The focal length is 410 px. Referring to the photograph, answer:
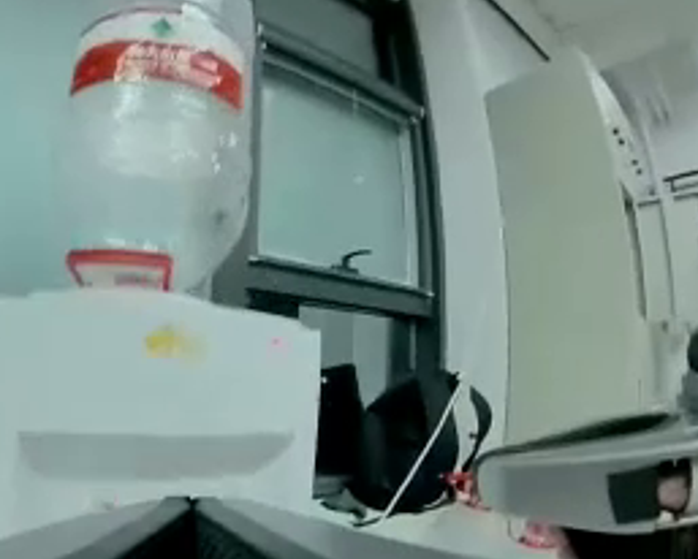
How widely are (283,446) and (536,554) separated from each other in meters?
0.82

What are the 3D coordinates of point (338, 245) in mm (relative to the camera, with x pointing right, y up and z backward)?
(-34, 113, -1408)

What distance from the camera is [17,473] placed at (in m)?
0.20

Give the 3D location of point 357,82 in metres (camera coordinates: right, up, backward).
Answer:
(0.060, 0.713, -1.487)

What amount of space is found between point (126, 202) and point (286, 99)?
1.17 meters

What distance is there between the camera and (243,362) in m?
0.34

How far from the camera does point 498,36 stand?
195.6 centimetres

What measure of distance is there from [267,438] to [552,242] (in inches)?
51.85

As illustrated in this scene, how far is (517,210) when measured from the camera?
151.0 centimetres

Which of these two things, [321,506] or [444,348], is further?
[444,348]

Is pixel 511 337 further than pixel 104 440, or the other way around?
pixel 511 337

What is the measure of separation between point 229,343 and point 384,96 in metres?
1.48

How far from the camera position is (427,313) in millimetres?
1613

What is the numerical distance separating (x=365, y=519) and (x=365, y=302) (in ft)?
2.16

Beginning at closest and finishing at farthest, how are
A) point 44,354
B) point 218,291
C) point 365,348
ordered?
point 44,354
point 218,291
point 365,348

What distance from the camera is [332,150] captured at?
1471 mm

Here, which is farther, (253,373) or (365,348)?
(365,348)

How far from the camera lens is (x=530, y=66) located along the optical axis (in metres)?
2.19

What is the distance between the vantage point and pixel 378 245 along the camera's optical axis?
1.55m

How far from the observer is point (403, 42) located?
6.413ft

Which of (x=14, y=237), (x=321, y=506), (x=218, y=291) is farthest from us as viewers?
(x=321, y=506)

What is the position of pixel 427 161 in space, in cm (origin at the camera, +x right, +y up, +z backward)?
(33.2, 47.7, -175.0)

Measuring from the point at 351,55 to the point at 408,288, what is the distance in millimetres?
1044
